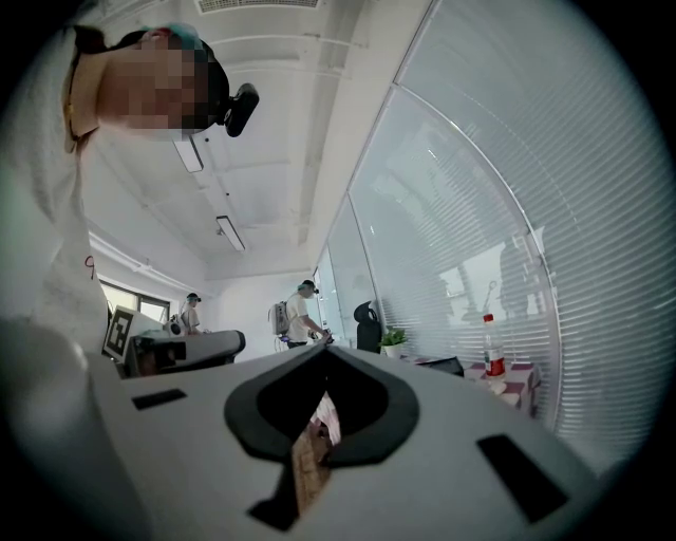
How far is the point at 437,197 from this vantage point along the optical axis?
26.72 inches

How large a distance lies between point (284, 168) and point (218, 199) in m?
1.351

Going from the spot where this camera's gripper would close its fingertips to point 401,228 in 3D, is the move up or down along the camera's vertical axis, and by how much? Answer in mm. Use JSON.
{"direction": "up", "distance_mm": 317}

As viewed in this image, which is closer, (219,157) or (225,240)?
(219,157)

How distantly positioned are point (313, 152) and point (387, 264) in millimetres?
2321

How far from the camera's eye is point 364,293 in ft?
5.137

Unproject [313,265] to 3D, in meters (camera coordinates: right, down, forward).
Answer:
(-0.465, -0.078, 4.110)

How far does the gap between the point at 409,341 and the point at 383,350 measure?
0.189 meters

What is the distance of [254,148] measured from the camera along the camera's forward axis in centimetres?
192.6

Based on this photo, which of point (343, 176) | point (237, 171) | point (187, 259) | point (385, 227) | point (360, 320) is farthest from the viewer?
point (187, 259)

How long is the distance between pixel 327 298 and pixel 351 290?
4.054 feet

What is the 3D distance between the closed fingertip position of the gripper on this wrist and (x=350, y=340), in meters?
1.624

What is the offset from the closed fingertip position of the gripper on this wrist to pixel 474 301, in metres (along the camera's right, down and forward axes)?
(0.634, 0.091, 0.445)

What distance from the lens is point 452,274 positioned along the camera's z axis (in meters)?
0.661

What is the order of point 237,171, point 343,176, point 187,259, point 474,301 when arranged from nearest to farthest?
1. point 474,301
2. point 343,176
3. point 237,171
4. point 187,259

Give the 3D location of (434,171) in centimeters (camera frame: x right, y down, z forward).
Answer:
(53.0, -49.7, 65.9)

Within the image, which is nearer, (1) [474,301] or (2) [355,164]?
(1) [474,301]

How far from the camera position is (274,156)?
2.164m

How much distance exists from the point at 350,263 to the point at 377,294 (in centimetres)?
61.8

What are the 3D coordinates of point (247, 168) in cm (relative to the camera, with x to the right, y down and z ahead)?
(-136.7, -164.8, 219.8)

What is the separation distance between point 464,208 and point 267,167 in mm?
2792

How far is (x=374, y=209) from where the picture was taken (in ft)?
4.149

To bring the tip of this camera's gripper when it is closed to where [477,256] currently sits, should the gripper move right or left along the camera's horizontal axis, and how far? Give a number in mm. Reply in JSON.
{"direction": "right", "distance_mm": 619}

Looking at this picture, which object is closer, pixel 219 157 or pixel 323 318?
pixel 219 157

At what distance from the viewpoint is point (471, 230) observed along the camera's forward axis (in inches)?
21.29

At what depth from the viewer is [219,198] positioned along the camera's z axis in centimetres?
243.4

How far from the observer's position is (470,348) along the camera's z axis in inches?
21.96
